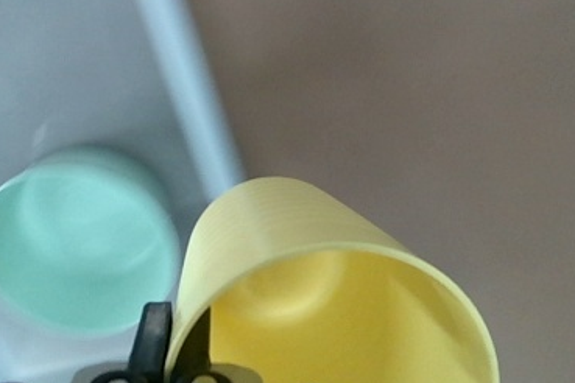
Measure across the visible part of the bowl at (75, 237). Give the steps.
Physical span ≈ 12.9 cm
Opposite edges: (8, 305), (156, 180)
Apparent span = √((156 − 8)² + (305 − 180)²) = 194 px
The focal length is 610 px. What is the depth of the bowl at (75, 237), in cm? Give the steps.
Depth = focal length × physical span ÷ apparent span = 610 × 12.9 ÷ 194 = 40.6 cm
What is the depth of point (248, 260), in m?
0.143
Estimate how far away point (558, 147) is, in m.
0.367
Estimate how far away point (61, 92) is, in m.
0.365
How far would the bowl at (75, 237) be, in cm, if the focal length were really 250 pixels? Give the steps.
Depth = focal length × physical span ÷ apparent span = 250 × 12.9 ÷ 194 = 16.6 cm
